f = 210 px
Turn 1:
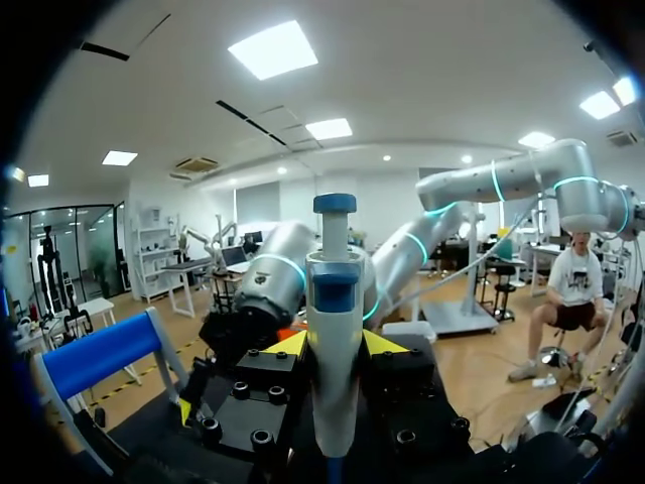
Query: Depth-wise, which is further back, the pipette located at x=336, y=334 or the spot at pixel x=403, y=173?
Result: The spot at pixel x=403, y=173.
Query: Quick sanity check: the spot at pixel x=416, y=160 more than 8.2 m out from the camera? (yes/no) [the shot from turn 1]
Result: No.
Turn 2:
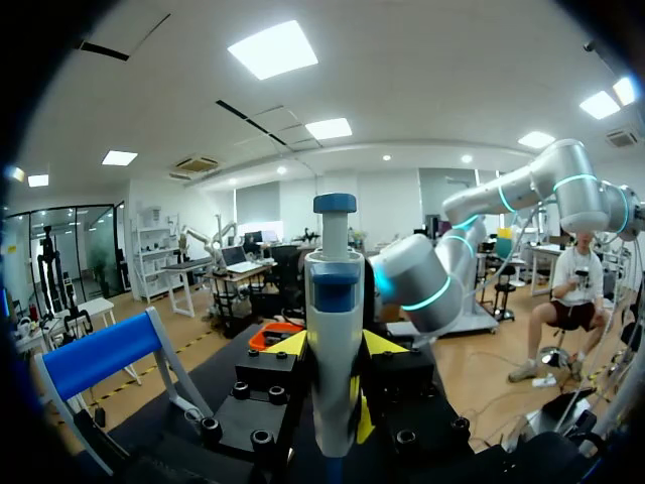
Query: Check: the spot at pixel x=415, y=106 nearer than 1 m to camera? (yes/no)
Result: No.
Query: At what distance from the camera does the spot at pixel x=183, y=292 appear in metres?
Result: 3.72 m.
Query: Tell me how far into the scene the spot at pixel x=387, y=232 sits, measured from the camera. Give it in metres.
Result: 5.10 m.
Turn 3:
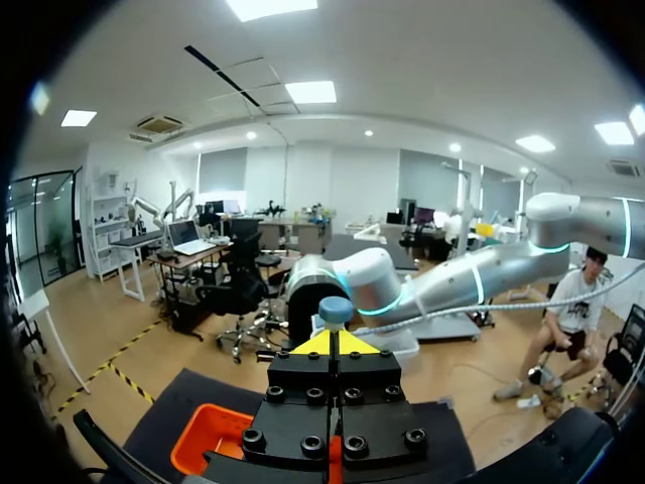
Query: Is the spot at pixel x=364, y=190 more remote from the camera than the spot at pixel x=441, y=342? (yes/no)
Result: Yes.
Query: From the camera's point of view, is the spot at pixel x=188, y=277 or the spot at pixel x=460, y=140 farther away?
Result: The spot at pixel x=460, y=140.
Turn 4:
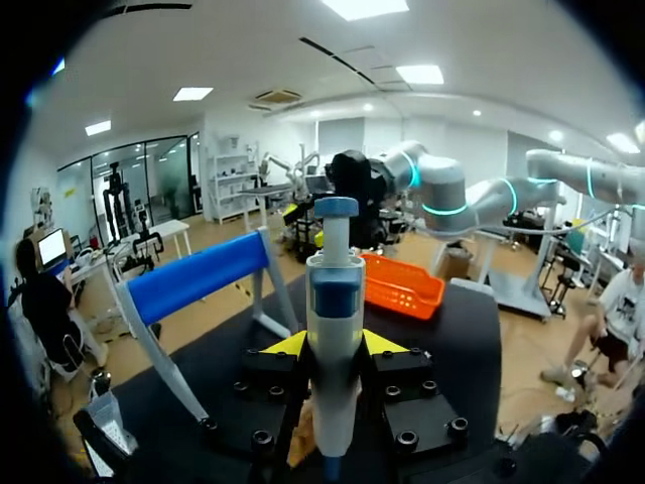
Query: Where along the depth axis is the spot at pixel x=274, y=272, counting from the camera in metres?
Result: 0.41 m.
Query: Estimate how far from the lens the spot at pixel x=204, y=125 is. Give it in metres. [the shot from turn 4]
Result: 3.39 m.
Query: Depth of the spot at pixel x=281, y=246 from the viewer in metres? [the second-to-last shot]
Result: 3.73 m.
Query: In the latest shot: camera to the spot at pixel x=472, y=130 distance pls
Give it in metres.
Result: 3.54 m.
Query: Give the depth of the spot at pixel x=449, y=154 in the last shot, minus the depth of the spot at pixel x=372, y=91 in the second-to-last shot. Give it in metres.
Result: 1.99 m.
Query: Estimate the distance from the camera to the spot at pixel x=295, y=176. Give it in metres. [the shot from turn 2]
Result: 5.30 m.
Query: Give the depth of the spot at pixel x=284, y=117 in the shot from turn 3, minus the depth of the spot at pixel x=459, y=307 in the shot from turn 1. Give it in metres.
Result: 0.65 m.
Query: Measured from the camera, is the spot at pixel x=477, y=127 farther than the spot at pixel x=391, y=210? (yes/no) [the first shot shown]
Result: No.
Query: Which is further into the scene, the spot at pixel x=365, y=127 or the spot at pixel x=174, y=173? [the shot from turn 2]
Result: The spot at pixel x=174, y=173.
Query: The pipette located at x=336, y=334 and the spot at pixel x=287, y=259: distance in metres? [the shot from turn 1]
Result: 0.24 m.
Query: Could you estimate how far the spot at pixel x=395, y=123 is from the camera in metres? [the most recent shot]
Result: 4.52 m.
